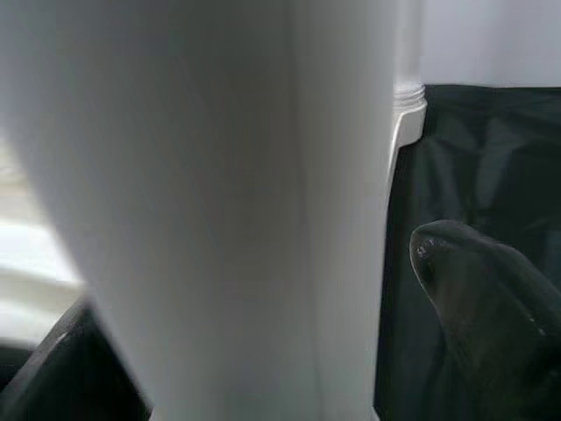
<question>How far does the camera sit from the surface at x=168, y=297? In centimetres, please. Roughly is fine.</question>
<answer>6 cm</answer>
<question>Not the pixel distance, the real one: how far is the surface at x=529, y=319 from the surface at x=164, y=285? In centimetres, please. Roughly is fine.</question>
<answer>6 cm</answer>
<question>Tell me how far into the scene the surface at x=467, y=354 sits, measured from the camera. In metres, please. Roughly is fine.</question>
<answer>0.07 m</answer>
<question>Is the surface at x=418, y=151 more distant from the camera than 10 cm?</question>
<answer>yep</answer>
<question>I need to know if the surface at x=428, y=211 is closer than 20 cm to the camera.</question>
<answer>nope</answer>
